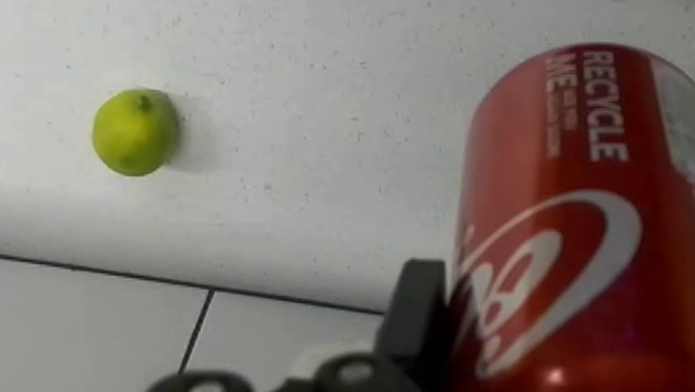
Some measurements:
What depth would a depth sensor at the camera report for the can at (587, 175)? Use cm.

Around 15.2cm.

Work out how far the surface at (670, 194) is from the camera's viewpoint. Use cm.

It's about 14.7cm away.

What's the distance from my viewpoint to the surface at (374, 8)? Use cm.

It's 63.5cm away.

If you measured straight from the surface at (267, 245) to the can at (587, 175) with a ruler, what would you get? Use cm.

That's roughly 63.5cm.

